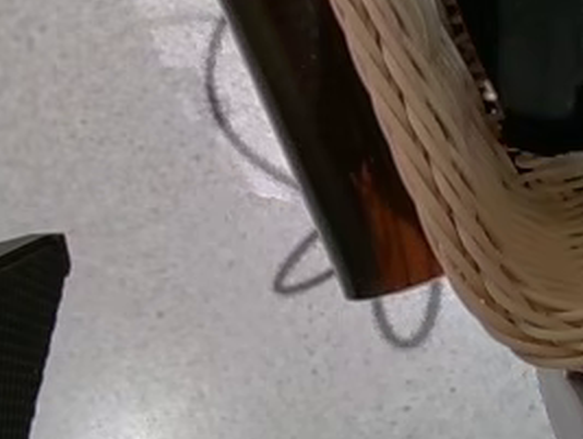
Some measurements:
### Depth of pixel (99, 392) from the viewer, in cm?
57.6

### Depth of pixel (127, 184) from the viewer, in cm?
54.8

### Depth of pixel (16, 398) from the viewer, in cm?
9.7

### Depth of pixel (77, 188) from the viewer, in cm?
55.1

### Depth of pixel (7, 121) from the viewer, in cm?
54.7

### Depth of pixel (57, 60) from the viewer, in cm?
53.7

